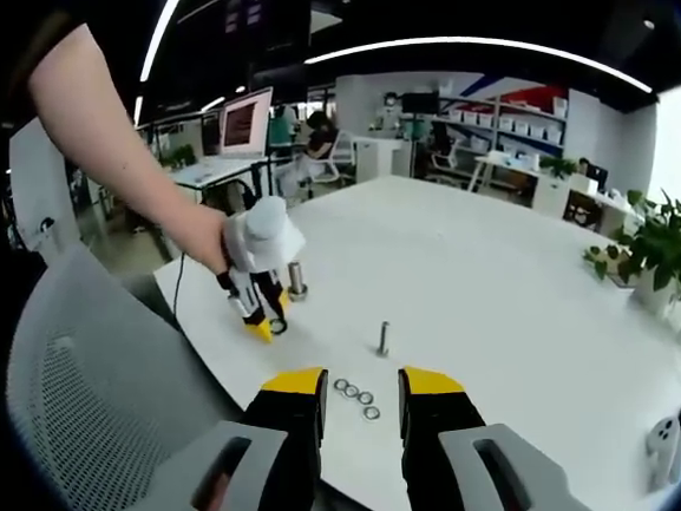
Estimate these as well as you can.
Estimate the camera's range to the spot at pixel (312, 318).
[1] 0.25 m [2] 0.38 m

2

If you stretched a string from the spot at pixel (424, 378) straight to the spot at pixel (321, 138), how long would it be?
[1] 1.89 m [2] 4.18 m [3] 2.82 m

3

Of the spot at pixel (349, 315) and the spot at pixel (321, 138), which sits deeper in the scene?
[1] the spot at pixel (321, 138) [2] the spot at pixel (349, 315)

1

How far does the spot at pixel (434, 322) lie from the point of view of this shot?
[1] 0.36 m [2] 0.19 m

1

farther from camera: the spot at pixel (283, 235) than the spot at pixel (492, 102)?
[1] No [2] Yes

1

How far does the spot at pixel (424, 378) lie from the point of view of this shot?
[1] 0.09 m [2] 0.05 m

1

